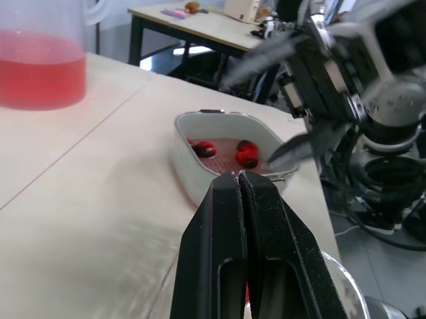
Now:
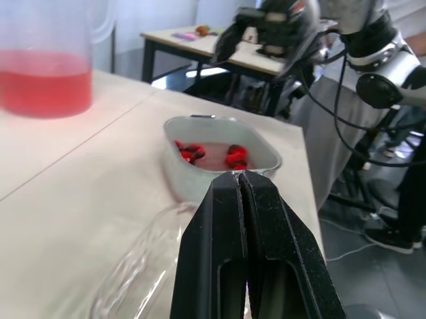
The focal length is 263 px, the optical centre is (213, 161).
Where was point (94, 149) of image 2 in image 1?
[95, 145]
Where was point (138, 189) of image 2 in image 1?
[149, 191]
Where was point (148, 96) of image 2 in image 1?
[145, 83]
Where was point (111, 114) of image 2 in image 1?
[108, 104]
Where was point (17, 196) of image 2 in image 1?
[19, 203]
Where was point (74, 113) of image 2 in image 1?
[68, 104]
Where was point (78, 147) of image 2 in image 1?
[78, 143]
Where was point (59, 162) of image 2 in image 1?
[60, 162]
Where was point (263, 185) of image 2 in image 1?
on the gripper
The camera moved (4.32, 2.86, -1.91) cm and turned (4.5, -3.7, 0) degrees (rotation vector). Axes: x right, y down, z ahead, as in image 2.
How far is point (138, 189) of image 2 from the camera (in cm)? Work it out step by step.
Match in image 1: (149, 191)
Lens distortion: small
With the camera's turn undone = (149, 191) rotated by (-4.5, 3.7, 0) degrees = (166, 212)
Disparity in x = 166 - 138 = 28 px
Pixels from centre = 166 - 213 = -47 px
Depth = (focal length * move right - pixels from centre * move ahead) / disparity = (263 * 4.32 - (-47) * (-1.91)) / 28 = (1136.16 - 89.77) / 28 = 1046.39 / 28 = 37.4 cm
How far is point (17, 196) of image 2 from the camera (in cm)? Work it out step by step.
Match in image 1: (19, 203)
Lens distortion: small
With the camera's turn undone = (19, 203) rotated by (-4.5, 3.7, 0) degrees = (41, 222)
Disparity in y = 222 - 196 = 26 px
Pixels from centre = 222 - 161 = 61 px
Depth = (focal length * move down - pixels from centre * move ahead) / disparity = (263 * 2.86 - 61 * (-1.91)) / 26 = (752.18 - (-116.51)) / 26 = 868.69 / 26 = 33.4 cm
